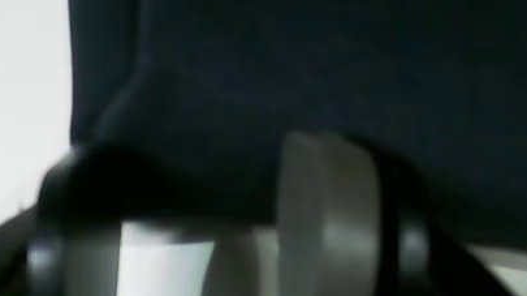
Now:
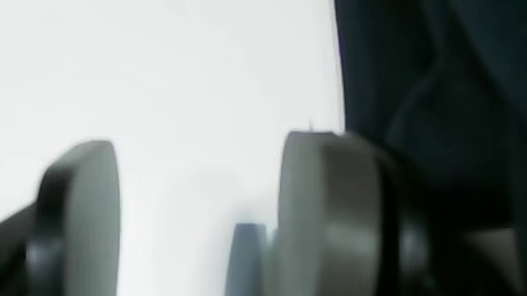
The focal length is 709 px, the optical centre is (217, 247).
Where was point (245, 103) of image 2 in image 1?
out of view
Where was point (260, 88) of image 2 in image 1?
out of view
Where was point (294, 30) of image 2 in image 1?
[5, 86]
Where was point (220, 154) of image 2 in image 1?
out of view
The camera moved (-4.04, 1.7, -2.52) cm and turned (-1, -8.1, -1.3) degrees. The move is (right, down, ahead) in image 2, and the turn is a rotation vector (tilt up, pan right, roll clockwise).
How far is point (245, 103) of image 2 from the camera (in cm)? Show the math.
In image 1: out of view, so can't triangulate
Depth by eye ~ 16.8 cm
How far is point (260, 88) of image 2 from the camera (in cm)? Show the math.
In image 1: out of view, so can't triangulate
Depth by eye ~ 16.9 cm
